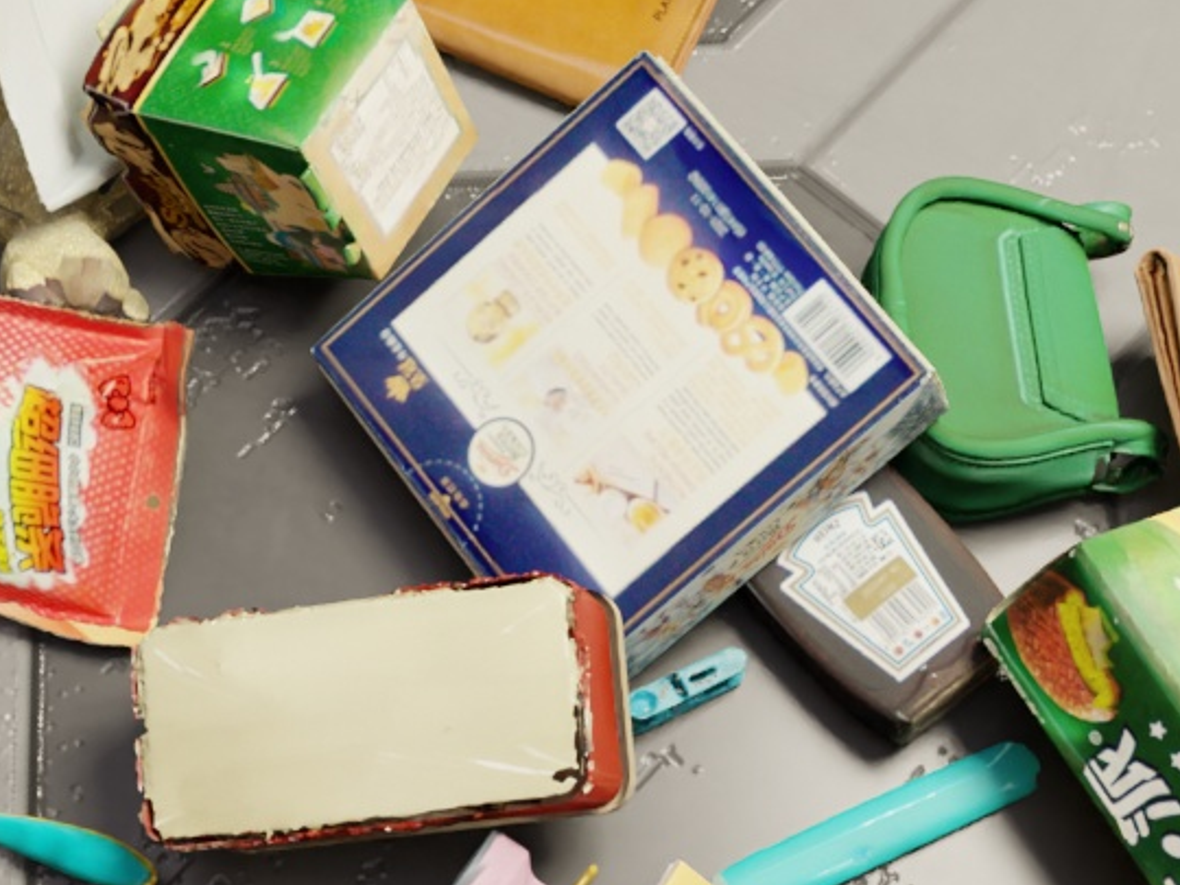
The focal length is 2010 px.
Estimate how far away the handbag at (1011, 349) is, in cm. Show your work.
Opposite edges: (976, 178), (976, 521)
Actual span: about 14.0 cm
Span in pixels = 521 - 178 = 343 px
Distance from the camera = focal length * actual span / span in pixels = 2010 * 14.0 / 343 = 82.0 cm
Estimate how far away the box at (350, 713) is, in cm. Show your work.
Opposite edges: (137, 741), (626, 687)
Actual span: about 17.6 cm
Span in pixels = sqrt((626 - 137)^2 + (741 - 687)^2) = 492 px
Distance from the camera = focal length * actual span / span in pixels = 2010 * 17.6 / 492 = 71.9 cm
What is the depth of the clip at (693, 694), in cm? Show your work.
Opposite edges: (629, 714), (747, 660)
Actual span: about 5.1 cm
Span in pixels = sqrt((747 - 629)^2 + (714 - 660)^2) = 130 px
Distance from the camera = focal length * actual span / span in pixels = 2010 * 5.1 / 130 = 78.9 cm
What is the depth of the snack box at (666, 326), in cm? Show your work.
Opposite edges: (445, 539), (811, 225)
Actual span: about 18.8 cm
Span in pixels = sqrt((811 - 445)^2 + (539 - 225)^2) = 482 px
Distance from the camera = focal length * actual span / span in pixels = 2010 * 18.8 / 482 = 78.4 cm
